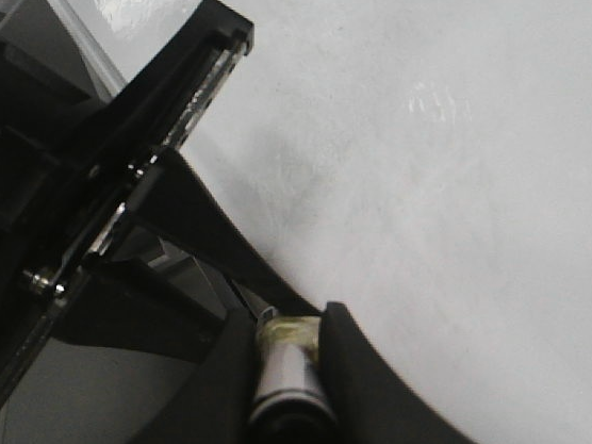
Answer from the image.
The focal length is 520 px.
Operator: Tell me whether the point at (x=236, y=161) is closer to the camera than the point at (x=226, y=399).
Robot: No.
